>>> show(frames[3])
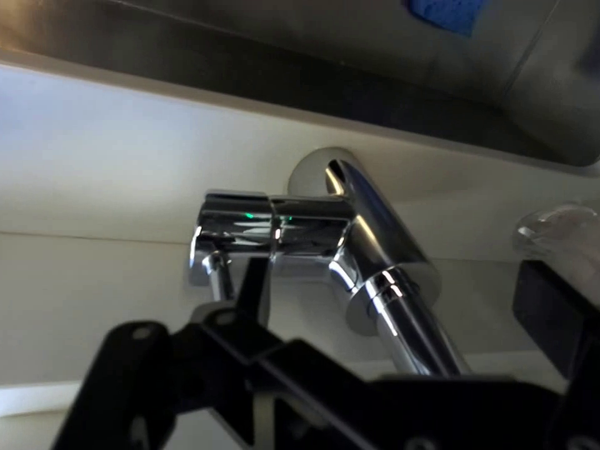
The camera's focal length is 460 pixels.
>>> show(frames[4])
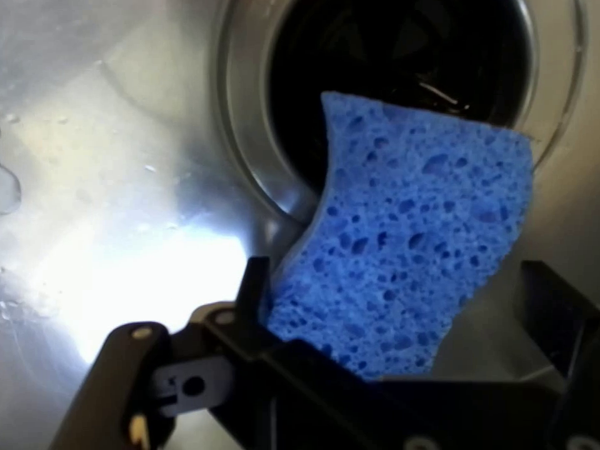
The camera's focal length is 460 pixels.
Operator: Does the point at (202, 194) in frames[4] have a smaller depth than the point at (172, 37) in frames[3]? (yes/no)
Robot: yes
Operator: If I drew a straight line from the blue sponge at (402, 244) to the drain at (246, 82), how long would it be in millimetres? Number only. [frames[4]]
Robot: 72
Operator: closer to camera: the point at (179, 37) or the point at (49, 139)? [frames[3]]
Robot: point at (49, 139)
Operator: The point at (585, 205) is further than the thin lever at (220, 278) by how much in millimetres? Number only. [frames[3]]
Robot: 194
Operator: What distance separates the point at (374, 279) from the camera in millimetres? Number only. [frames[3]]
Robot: 220
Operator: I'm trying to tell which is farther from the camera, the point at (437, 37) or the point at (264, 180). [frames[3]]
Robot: point at (437, 37)
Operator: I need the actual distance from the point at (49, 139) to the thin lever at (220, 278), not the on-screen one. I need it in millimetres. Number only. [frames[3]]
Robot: 113
